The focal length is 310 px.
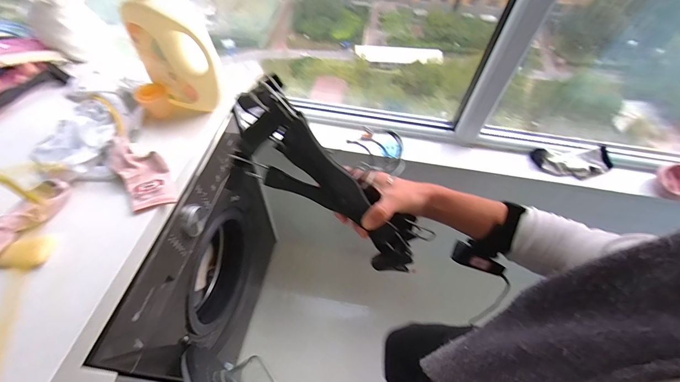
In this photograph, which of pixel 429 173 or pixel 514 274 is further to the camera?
pixel 429 173

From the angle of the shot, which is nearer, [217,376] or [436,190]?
[436,190]

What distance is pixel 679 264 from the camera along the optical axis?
201 mm

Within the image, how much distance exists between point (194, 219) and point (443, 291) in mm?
956

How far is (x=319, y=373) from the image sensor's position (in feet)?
4.056

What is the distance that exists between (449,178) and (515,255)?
500 mm

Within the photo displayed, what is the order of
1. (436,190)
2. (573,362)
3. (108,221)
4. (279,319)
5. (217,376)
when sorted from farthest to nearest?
(279,319) → (217,376) → (108,221) → (436,190) → (573,362)

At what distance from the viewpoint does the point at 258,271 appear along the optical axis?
51.69 inches

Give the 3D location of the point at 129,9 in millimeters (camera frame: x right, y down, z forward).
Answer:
(-352, -304, 521)

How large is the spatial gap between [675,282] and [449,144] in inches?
28.41

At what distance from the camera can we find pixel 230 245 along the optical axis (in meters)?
1.149

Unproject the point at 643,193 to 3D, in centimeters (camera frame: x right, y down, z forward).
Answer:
(80.1, 0.7, 82.0)

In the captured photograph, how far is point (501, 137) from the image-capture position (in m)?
0.884

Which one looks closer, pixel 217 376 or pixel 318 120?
pixel 217 376

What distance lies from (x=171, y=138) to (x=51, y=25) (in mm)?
341

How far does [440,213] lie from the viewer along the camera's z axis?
419 mm

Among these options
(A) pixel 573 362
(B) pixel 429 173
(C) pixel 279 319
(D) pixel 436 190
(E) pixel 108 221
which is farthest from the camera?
(C) pixel 279 319

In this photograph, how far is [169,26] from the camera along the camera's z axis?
20.98 inches

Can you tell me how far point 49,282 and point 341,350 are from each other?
3.525 feet

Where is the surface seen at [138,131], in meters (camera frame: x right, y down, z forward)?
(-0.406, -0.121, 0.626)

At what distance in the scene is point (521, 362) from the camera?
10.25 inches

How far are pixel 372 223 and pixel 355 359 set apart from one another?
1113mm

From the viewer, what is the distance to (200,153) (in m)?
0.647
